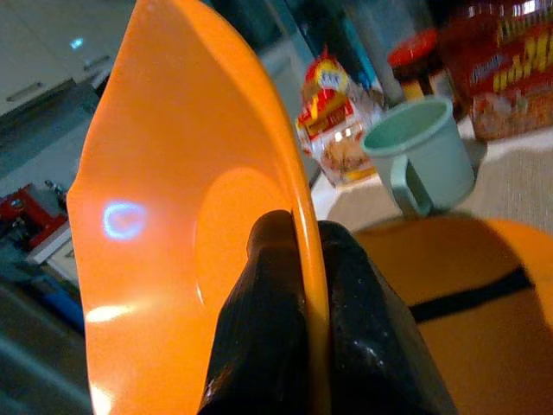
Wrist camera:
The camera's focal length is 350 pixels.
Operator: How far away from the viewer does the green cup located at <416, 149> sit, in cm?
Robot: 27.4cm
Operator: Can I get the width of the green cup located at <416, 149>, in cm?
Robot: 7.3cm
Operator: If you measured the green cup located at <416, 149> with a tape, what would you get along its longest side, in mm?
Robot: 107mm
